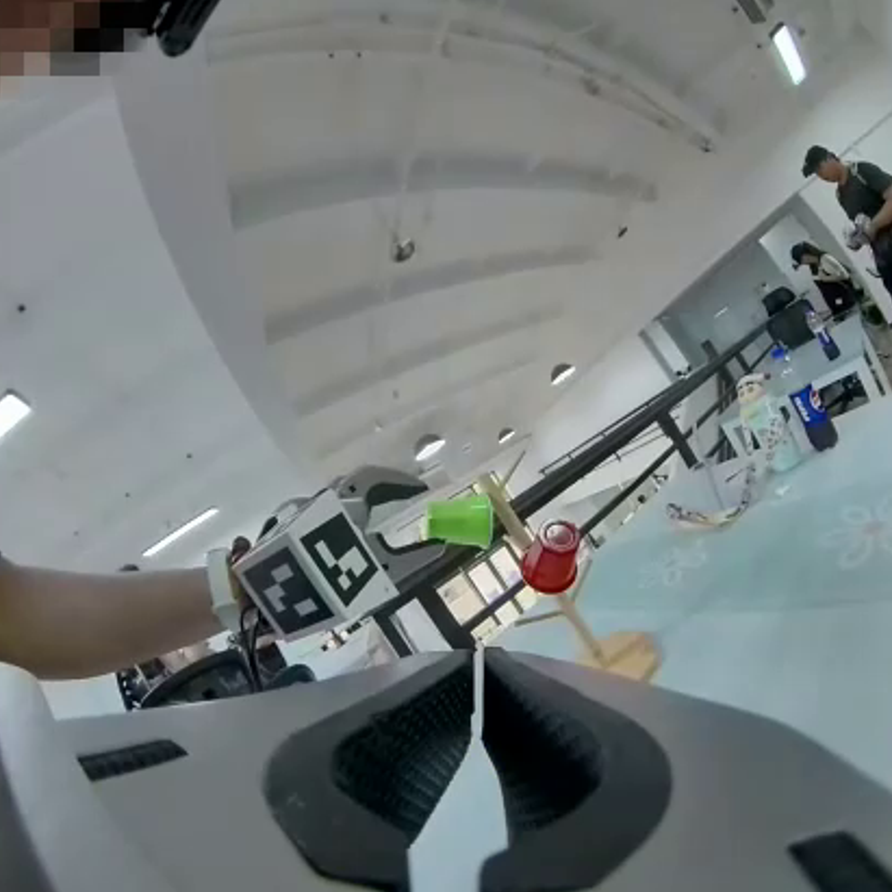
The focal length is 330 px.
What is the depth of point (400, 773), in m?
0.070
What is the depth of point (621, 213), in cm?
413.8
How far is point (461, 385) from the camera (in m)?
6.584
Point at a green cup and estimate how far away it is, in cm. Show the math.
Location: (454, 519)
Edge pixels: (426, 521), (491, 521)
Size in the image = 491 - 426 = 65 px
True size ≈ 8.0 cm
Depth = focal length × true size / size in the image = 330 × 8.0 / 65 = 40.6 cm
